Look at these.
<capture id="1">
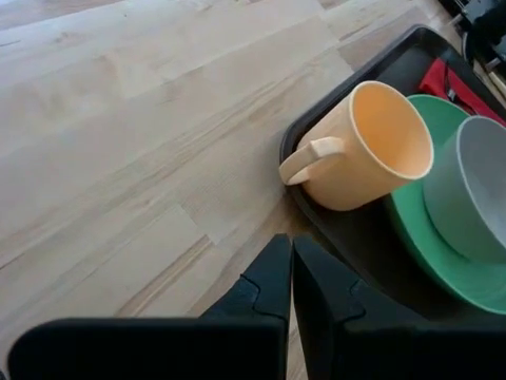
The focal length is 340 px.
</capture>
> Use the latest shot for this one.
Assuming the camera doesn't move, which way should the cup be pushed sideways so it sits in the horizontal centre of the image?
left
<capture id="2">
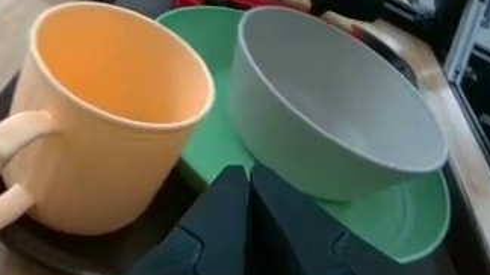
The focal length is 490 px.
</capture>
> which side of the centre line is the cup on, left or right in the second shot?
left
